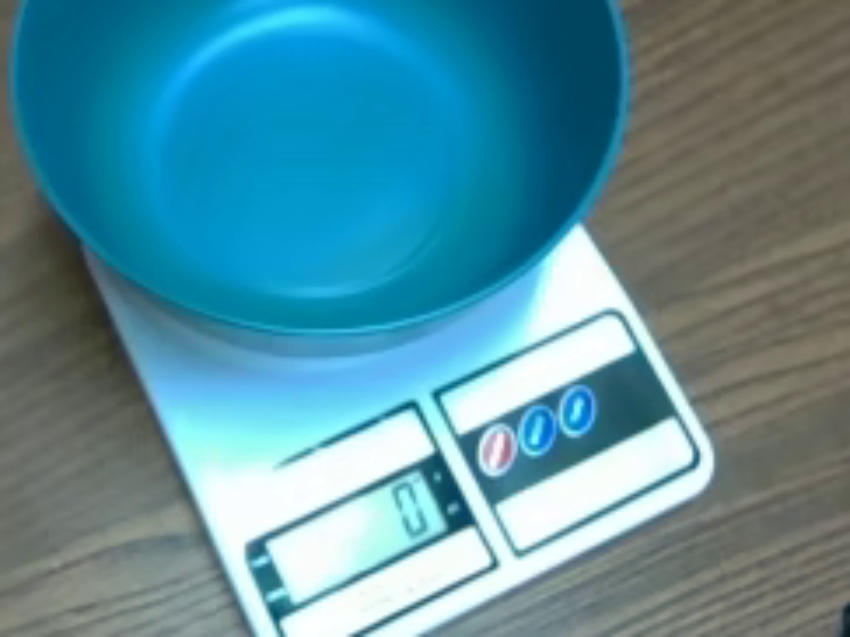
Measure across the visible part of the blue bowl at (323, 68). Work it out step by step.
Real span ≈ 16.6 cm
Edge pixels: (12, 75), (624, 75)
Span in the image = 624 - 12 = 612 px
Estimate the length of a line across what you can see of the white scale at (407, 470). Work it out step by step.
Real span ≈ 15.2 cm
Edge pixels: (186, 485), (611, 272)
Span in the image = √((611 - 186)² + (485 - 272)²) = 475 px
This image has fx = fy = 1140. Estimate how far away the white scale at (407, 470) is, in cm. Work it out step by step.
Distance from the camera = focal length × real span / span in the image = 1140 × 15.2 / 475 = 36.5 cm
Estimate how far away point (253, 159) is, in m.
0.370
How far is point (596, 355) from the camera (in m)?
0.359
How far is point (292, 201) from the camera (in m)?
0.367
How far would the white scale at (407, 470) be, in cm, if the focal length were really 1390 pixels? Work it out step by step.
Distance from the camera = focal length × real span / span in the image = 1390 × 15.2 / 475 = 44.5 cm
